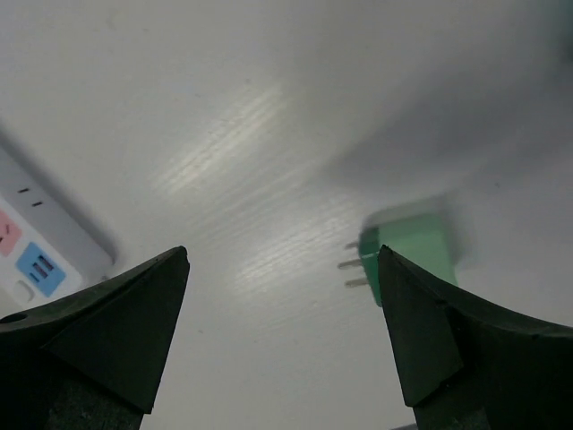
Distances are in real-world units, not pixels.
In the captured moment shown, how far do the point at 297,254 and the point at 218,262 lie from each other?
58mm

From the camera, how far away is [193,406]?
0.31m

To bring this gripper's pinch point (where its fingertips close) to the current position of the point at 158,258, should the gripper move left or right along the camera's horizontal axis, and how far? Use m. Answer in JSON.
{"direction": "left", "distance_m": 0.044}

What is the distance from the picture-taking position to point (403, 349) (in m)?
0.11

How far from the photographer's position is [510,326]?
68 millimetres

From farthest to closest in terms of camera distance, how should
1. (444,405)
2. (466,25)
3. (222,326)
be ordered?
(222,326), (466,25), (444,405)

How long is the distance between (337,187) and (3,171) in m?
0.23

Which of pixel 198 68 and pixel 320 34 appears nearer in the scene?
pixel 320 34

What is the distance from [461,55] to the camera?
167 mm

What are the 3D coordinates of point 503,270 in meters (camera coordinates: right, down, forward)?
(0.119, 0.032, 0.198)

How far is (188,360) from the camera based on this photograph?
0.950 feet

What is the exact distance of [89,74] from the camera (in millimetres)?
222

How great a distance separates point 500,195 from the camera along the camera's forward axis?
18.4cm

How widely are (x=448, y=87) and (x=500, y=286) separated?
11.6 cm

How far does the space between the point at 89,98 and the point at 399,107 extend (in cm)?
19.6

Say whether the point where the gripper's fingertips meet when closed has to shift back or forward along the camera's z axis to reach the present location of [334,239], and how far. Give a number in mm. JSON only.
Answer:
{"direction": "forward", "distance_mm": 68}

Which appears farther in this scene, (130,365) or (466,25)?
(466,25)

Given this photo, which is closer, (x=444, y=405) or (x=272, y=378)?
(x=444, y=405)

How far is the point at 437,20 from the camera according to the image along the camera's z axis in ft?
0.54

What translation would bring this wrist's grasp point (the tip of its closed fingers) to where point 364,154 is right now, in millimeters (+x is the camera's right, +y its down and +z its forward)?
(45, -51, 46)

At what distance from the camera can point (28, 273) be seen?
0.26 metres

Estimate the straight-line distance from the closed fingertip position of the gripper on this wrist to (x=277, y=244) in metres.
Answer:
0.08

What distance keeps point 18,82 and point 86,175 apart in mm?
74

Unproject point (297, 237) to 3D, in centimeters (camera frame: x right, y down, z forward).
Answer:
(0.3, 1.6, 22.4)

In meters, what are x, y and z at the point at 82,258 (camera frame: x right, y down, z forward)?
(-0.150, 0.032, 0.248)

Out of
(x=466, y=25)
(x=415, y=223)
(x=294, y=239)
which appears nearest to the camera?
(x=466, y=25)

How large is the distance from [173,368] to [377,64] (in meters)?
0.28
